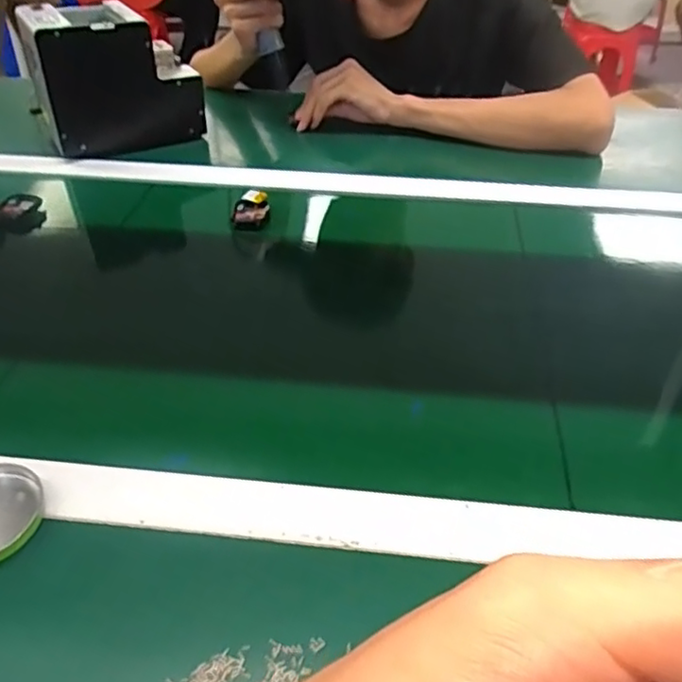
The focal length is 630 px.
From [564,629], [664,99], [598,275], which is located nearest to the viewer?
[564,629]

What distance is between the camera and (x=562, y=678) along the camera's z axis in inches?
3.79

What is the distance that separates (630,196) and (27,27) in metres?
0.723

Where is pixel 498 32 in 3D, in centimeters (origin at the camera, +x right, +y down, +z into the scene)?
(21.9, -42.9, 87.6)

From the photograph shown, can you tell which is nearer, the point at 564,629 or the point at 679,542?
the point at 564,629

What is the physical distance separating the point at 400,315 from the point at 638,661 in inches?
38.43

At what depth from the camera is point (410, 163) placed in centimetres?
82.2

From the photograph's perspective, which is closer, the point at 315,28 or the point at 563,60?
the point at 563,60

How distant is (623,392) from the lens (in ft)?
3.259

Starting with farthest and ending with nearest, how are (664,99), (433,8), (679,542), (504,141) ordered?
1. (664,99)
2. (433,8)
3. (504,141)
4. (679,542)

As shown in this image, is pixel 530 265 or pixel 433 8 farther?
pixel 530 265

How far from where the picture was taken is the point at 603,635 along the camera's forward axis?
0.316 feet

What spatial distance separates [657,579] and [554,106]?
773 mm

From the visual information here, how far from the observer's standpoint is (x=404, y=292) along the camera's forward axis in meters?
1.058

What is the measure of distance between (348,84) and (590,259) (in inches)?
18.60

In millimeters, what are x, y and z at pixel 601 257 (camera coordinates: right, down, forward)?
(409, -131, 989)

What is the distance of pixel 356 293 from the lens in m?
1.006

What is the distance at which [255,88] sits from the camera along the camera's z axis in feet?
3.420

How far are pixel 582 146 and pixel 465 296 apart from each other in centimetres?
34.0

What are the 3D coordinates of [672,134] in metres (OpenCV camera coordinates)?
(0.470, -0.293, 0.894)

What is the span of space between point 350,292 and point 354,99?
298mm

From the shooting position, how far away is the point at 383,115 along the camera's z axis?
829 millimetres

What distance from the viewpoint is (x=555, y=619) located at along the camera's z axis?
0.099 metres
